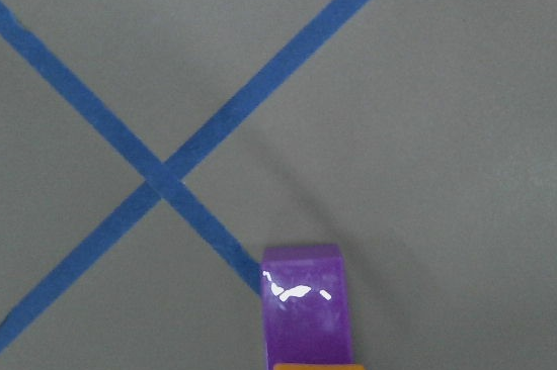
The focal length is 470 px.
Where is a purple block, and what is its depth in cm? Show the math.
Pixel: (306, 318)
Edges: (264, 319), (349, 313)
Size in the image = sqrt((349 - 264)**2 + (319 - 313)**2) = 85 px
True size ~ 3.1 cm
Distance = focal length * true size / size in the image = 470 * 3.1 / 85 = 17.1 cm
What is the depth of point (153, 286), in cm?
19.5
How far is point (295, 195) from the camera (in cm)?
19.0
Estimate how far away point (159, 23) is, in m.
0.18
